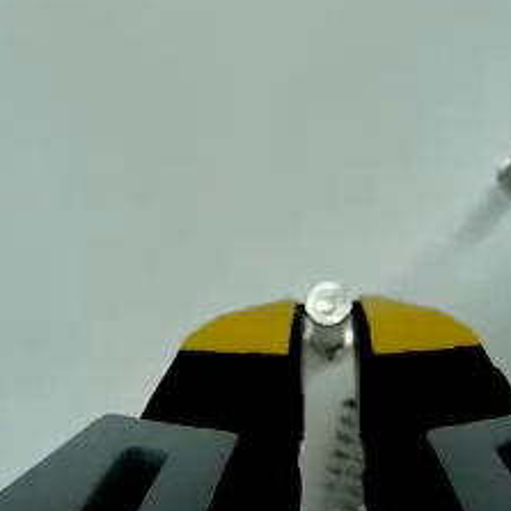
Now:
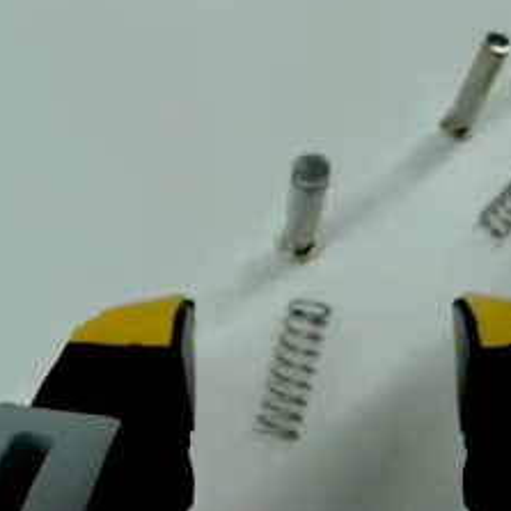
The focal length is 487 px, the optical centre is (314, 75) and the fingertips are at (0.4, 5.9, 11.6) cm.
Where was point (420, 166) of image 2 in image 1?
[479, 225]
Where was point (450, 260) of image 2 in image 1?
out of view
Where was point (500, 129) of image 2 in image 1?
out of view
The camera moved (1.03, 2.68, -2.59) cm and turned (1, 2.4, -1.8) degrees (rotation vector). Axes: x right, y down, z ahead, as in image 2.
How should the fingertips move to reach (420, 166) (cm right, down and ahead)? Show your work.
Match in image 1: (479, 225)
Lens distortion: too large to triangulate
Depth by eye: about 21.4 cm
Right of the camera: about 4.8 cm
Down from the camera: about 4.1 cm
From the fingertips = (right, down, depth) - fingertips = (4.8, 4.1, 21.4) - (0.4, 5.9, 11.6) = (4.4, -1.8, 9.8) cm
Would the fingertips close on that exact spot? no
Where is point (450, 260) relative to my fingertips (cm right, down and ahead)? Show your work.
Match in image 1: out of view, so can't triangulate
Depth by eye: about 18.4 cm
Right of the camera: about 5.5 cm
Down from the camera: about 7.6 cm
From the fingertips = (right, down, depth) - fingertips = (5.5, 7.6, 18.4) - (0.4, 5.9, 11.6) = (5.1, 1.7, 6.8) cm
Would the fingertips close on that exact spot? no
